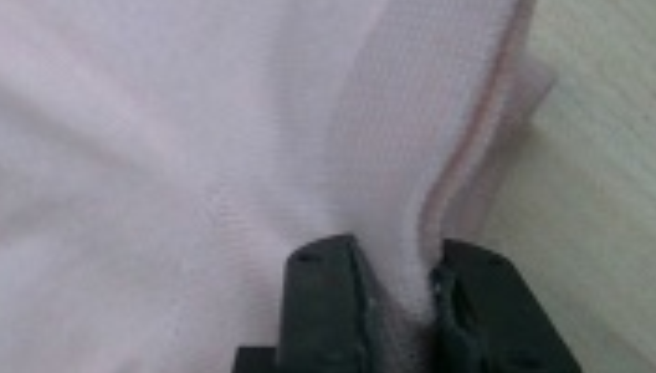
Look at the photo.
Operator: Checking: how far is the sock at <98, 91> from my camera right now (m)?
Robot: It's 0.115 meters away.
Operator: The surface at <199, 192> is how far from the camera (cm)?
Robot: Roughly 10.4 centimeters.
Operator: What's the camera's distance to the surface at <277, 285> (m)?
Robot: I'd estimate 0.097 meters.
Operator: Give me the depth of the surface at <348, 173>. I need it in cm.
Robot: Roughly 10.1 centimeters from the viewpoint.
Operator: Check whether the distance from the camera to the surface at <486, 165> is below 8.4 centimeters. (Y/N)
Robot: N
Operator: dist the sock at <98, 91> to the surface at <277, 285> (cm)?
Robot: My estimate is 4.0 centimeters.
